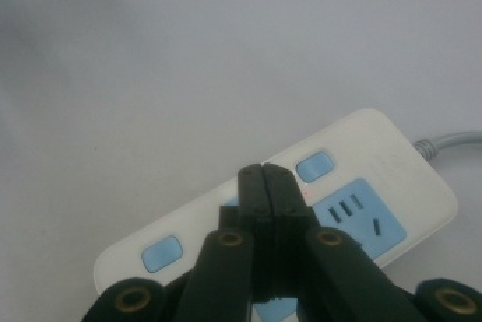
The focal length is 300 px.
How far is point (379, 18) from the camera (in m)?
0.225
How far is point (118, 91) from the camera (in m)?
0.208
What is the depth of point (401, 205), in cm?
14.2
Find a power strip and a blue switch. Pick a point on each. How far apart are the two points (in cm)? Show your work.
Power strip: at (376, 193), depth ~ 14.5 cm
Blue switch: at (317, 164), depth ~ 15.2 cm
Difference in the image plane ~ 3.0 cm
Depth difference = 15.2 - 14.5 = 0.7 cm
Total distance = sqrt(difference in the image plane**2 + depth difference**2) = sqrt(3.0**2 + 0.7**2) = 3.1 cm
